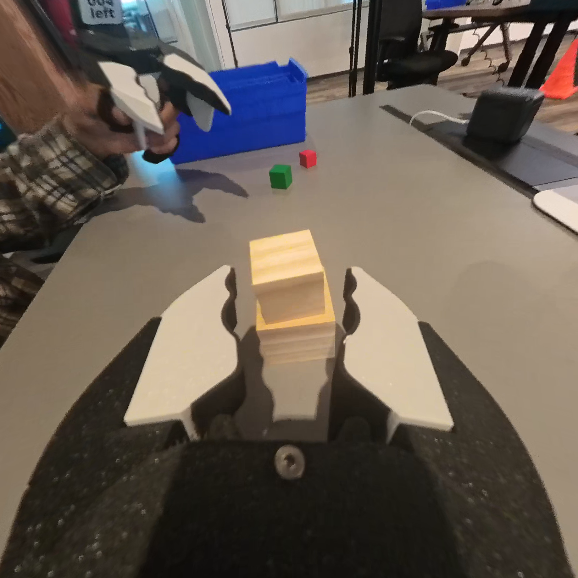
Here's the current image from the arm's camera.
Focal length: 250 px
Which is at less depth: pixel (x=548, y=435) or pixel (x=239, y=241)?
pixel (x=548, y=435)
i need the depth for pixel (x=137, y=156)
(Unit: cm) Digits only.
55.2
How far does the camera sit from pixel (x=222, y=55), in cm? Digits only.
372.8
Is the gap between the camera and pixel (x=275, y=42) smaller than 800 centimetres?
yes
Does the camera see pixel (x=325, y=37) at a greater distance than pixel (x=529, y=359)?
yes
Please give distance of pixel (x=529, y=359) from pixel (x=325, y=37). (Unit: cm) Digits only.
544.9
